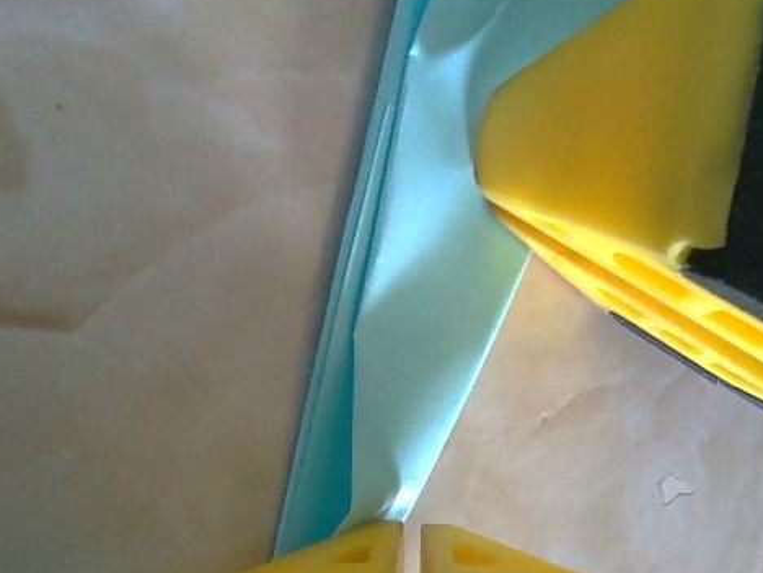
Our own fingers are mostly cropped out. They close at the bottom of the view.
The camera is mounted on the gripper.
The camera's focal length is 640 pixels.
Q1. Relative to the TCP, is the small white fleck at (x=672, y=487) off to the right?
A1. Yes

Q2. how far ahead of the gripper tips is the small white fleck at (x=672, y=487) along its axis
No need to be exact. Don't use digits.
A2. Fifty-one millimetres

